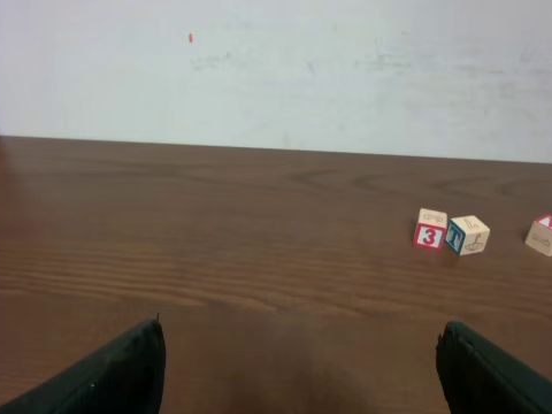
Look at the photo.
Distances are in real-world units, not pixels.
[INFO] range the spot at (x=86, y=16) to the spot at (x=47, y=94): 15.5 cm
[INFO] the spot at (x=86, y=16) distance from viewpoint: 57.2 cm
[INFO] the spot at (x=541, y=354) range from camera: 27.9 cm
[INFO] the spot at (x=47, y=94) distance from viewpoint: 64.4 cm
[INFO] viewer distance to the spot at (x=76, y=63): 60.9 cm
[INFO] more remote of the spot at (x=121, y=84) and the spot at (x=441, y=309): the spot at (x=121, y=84)
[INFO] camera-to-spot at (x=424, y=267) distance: 37.2 cm
